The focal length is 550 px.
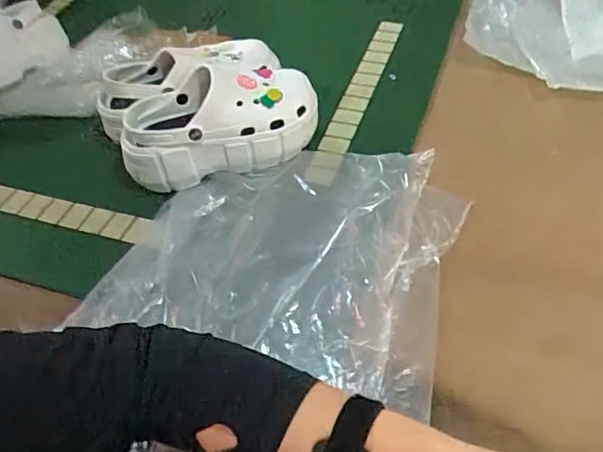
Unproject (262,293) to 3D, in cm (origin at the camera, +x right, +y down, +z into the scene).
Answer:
(-4.1, 7.0, 56.5)

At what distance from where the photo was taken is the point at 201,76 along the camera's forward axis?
0.65 m

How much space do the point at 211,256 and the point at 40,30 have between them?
19.12 inches

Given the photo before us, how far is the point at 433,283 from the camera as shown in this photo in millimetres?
579

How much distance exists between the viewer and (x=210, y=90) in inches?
25.02

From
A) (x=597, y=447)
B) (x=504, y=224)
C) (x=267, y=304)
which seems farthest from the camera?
(x=504, y=224)

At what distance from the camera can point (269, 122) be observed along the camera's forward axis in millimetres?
651

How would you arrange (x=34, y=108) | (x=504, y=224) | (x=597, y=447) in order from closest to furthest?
(x=597, y=447) < (x=504, y=224) < (x=34, y=108)

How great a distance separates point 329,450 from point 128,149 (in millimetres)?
441

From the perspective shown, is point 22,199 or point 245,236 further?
point 22,199

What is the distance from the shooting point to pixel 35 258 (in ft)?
2.03

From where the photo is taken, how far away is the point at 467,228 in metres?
0.61

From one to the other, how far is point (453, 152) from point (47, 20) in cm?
62.4

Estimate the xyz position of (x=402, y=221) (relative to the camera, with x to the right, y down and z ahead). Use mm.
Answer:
(111, -5, 602)

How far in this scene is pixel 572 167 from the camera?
2.197 ft

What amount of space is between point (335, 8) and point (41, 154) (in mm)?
629

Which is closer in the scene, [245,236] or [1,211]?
[245,236]

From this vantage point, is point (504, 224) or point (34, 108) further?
point (34, 108)

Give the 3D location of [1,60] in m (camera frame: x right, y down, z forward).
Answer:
(-0.426, -0.234, 0.779)

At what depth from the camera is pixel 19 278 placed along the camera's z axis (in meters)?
0.60

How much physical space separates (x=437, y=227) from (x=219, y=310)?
25.8 cm

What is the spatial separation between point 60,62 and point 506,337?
2.383 feet

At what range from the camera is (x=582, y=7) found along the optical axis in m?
0.81
